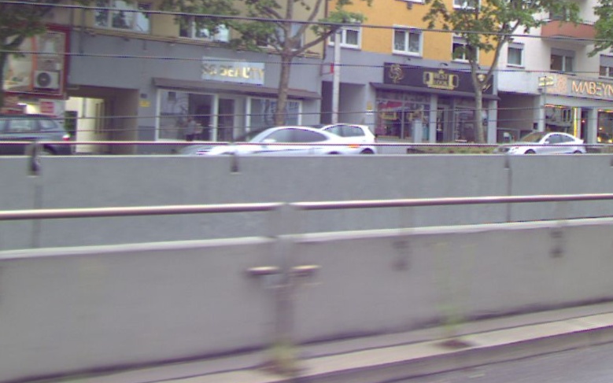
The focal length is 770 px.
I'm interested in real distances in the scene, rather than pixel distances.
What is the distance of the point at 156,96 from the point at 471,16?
1437 cm

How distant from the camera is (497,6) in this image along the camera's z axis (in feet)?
111

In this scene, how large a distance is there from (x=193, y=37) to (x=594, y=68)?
24.9m

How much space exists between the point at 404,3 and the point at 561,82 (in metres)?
11.4

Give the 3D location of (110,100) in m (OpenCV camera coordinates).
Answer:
(-9.63, -4.37, 38.32)

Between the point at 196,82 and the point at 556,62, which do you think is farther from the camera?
the point at 556,62

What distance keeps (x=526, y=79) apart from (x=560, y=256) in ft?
127

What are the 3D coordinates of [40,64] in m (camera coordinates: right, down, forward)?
(-10.78, -4.99, 31.52)

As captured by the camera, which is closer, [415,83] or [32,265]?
[32,265]

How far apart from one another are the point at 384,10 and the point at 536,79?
10.4 meters

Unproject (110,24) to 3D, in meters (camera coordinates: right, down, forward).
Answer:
(-8.31, -6.86, 32.85)

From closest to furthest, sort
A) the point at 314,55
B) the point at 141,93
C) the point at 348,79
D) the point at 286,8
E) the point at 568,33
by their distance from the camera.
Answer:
the point at 286,8
the point at 141,93
the point at 314,55
the point at 348,79
the point at 568,33

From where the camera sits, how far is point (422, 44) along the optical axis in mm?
39927

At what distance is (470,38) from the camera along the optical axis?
34.3 m

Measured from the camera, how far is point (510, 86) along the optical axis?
45.4m

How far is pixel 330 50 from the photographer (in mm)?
37549

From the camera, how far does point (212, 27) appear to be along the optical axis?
2923 centimetres

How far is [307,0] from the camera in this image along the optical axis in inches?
1451

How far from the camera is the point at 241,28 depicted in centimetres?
2931

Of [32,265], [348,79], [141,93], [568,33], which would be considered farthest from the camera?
[568,33]

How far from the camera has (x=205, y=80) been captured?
34259 mm

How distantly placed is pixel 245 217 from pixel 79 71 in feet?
68.0

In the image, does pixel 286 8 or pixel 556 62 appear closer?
pixel 286 8
